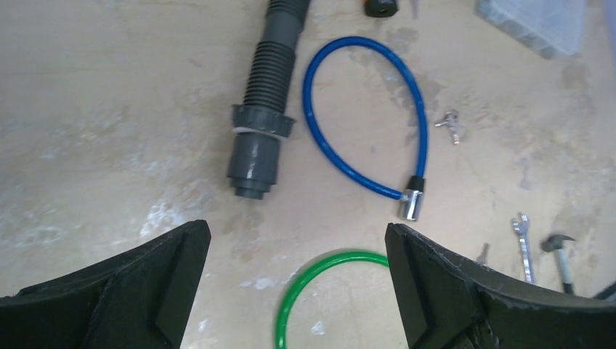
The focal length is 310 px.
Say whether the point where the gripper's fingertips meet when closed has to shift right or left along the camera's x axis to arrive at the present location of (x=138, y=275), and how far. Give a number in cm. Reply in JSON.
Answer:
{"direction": "left", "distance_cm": 4.2}

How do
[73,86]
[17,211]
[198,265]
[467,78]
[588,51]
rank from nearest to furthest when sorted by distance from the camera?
[198,265]
[17,211]
[73,86]
[467,78]
[588,51]

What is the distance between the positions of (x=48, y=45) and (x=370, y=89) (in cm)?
35.5

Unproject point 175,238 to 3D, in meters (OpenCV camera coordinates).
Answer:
(-0.049, 0.022, 0.113)

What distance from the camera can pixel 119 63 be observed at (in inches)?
12.50

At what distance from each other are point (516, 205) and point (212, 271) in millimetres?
486

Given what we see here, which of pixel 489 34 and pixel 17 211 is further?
pixel 489 34

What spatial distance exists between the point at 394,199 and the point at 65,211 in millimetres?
372

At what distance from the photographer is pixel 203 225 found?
0.463ft

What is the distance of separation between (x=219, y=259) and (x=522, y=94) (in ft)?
1.823

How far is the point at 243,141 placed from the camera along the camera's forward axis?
1.026 ft

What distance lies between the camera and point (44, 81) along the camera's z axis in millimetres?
294

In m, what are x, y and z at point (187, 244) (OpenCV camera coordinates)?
(-0.049, 0.027, 0.123)

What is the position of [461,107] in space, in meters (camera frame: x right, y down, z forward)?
(0.232, -0.105, 0.483)

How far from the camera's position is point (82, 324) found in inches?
2.62

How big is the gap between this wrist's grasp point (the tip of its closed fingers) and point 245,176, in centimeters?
17.1

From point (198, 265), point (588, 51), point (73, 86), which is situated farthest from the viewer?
point (588, 51)

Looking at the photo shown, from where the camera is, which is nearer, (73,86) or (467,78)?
(73,86)

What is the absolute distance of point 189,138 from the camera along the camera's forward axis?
1.108 feet

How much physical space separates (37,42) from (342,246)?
0.382m

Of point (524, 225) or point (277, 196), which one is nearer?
point (277, 196)

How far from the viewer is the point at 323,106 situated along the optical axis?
0.398m

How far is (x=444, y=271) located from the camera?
0.279 ft

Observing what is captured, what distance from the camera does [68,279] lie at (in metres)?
0.079

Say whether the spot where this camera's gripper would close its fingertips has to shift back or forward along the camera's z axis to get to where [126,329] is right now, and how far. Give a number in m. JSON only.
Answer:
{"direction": "back", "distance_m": 0.066}

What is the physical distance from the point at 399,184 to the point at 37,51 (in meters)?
0.425

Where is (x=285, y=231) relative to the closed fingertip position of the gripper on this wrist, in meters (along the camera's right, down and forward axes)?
(-0.024, 0.041, 0.222)
